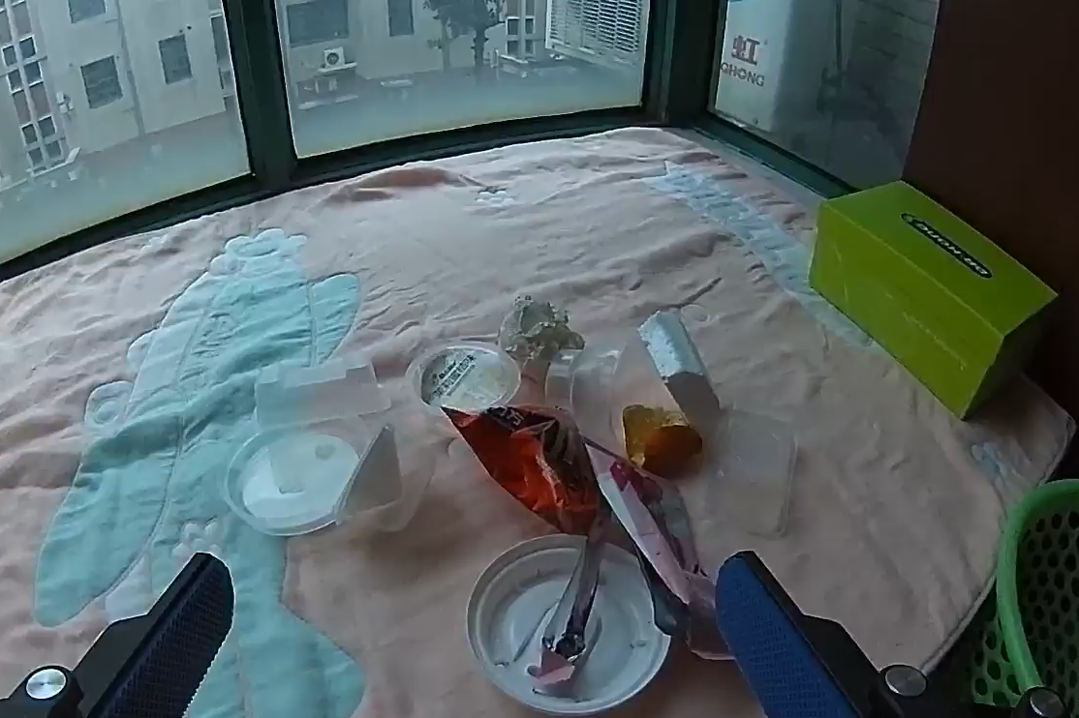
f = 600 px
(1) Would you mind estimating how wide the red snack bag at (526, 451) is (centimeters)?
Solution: 4.5 cm
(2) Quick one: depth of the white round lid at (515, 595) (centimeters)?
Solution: 28.5 cm
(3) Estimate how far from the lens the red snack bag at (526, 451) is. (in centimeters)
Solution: 30.5 cm
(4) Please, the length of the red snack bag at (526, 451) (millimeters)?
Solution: 78 mm
